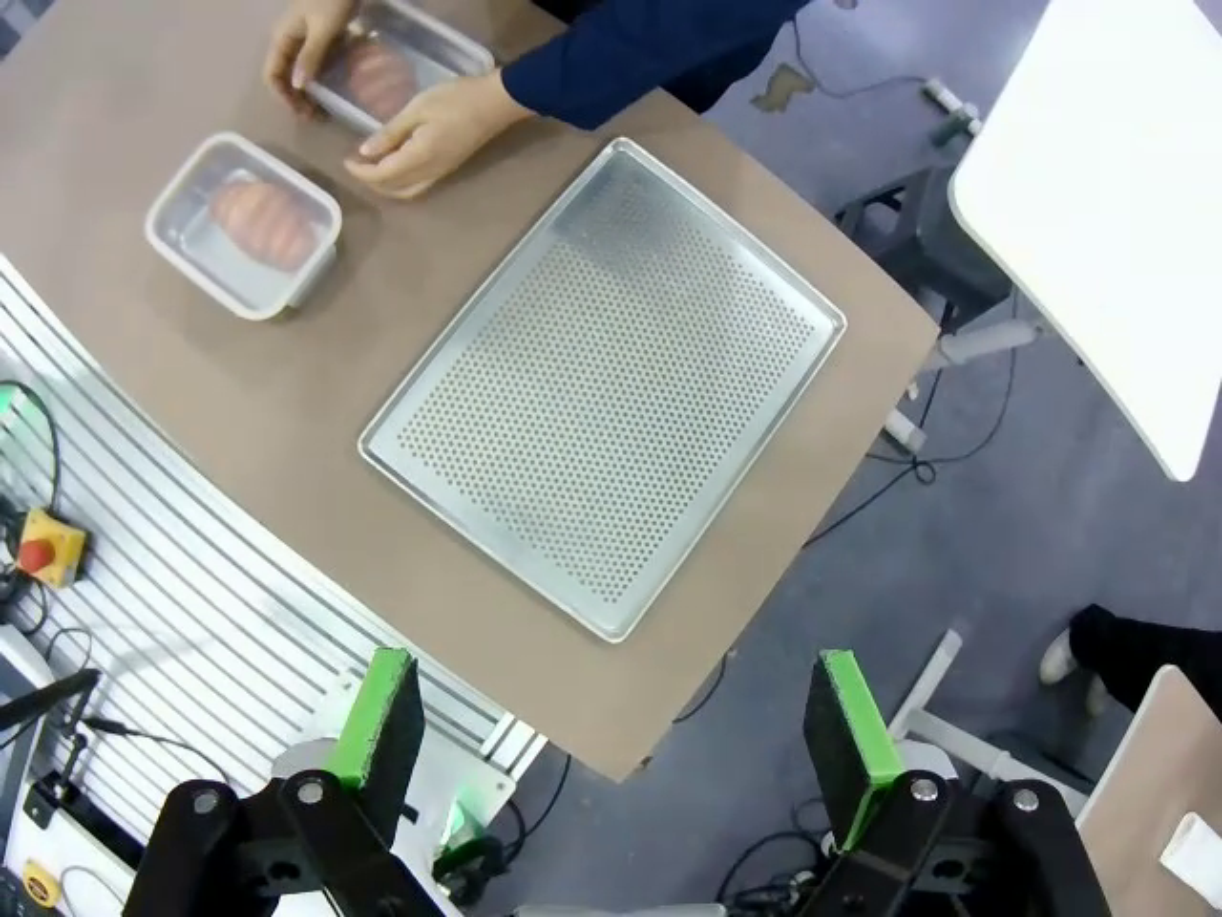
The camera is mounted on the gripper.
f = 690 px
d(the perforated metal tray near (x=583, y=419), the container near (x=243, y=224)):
0.378m
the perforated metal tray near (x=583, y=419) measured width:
0.308m
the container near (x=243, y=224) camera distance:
0.556m
